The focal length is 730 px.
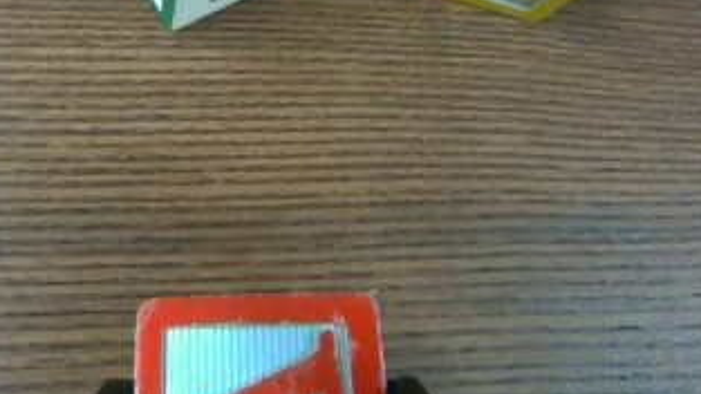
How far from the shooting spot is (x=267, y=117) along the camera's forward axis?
127mm

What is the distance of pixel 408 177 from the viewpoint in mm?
133

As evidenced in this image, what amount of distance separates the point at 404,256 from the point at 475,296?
0.015 m

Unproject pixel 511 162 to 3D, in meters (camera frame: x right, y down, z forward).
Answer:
(0.030, -0.007, 0.141)

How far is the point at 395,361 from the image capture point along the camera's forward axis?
126 millimetres

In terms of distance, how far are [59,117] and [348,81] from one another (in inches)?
2.03

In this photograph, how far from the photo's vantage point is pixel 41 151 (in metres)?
0.114

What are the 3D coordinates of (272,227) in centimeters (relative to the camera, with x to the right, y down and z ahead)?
(-1.4, 0.5, 12.4)

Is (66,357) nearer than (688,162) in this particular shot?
Yes

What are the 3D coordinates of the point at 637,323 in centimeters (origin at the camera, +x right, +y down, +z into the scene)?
(5.2, 2.3, 14.2)

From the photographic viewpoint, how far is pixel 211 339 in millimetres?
87

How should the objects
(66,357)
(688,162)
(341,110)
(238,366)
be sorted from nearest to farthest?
(238,366), (66,357), (341,110), (688,162)

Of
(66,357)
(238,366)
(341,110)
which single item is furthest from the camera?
(341,110)

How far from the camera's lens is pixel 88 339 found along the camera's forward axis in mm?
111

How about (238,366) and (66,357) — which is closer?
(238,366)

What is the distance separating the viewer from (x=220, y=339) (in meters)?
0.087

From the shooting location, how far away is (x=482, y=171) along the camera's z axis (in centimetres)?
13.8

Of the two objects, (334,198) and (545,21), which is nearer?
(334,198)

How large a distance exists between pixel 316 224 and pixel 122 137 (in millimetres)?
36

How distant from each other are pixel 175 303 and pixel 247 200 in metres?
0.038

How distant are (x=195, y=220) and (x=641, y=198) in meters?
0.086

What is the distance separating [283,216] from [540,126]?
54 mm

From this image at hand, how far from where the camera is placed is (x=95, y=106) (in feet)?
0.388
